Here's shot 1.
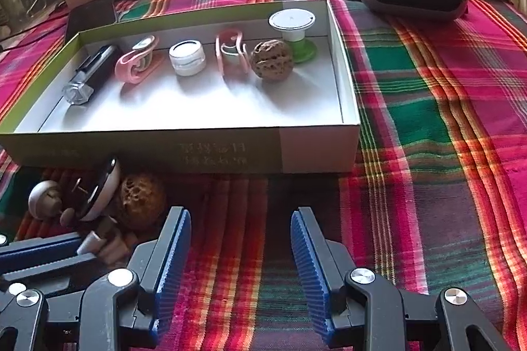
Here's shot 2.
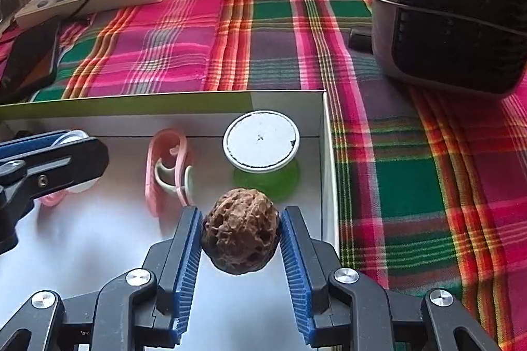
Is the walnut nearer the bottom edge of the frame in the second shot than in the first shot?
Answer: Yes
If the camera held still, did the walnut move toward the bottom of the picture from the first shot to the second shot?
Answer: Yes
